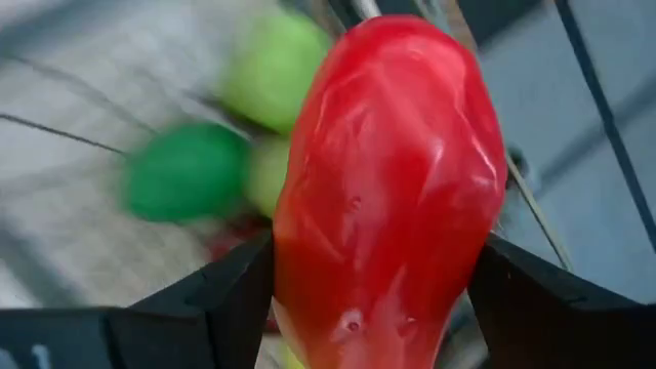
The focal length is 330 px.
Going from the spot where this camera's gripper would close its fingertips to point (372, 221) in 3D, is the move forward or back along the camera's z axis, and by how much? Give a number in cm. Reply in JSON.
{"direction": "back", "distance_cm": 2.7}

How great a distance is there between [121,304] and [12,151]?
13.5 cm

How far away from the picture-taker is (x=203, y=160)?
0.209 metres

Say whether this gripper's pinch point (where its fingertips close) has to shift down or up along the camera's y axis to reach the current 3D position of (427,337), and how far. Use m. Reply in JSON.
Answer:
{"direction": "down", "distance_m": 0.023}

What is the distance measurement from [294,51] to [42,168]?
20.1 cm

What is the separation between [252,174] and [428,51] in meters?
0.162

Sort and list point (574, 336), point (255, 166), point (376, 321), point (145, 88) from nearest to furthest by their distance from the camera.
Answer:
point (574, 336)
point (376, 321)
point (255, 166)
point (145, 88)

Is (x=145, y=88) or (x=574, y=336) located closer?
(x=574, y=336)

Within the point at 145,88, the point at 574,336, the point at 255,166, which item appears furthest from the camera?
the point at 145,88

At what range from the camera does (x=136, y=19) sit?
25.2cm

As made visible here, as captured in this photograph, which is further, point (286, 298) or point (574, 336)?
point (286, 298)

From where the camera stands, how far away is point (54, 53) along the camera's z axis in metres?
0.235

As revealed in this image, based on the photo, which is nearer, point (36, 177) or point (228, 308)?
point (228, 308)

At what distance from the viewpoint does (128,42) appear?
0.251 metres

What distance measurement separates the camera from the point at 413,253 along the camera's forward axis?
8.3cm

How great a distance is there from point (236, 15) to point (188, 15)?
1.51 inches

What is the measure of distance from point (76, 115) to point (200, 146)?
11.4 centimetres

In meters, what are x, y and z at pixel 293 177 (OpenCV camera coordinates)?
(-0.009, -0.002, 0.093)

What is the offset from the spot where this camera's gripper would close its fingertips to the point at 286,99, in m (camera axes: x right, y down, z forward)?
(-0.037, -0.075, 0.107)

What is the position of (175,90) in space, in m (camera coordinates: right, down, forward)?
(-0.122, -0.077, 0.265)

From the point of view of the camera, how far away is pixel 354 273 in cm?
8.4

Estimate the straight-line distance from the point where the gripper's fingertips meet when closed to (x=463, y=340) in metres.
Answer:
0.318

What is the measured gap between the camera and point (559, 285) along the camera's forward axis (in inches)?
2.62

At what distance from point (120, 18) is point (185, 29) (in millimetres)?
45

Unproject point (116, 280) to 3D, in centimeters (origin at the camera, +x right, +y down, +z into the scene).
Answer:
(-16.6, 7.4, 25.8)

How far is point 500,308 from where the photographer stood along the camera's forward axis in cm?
8.0

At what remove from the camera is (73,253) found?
0.809 feet
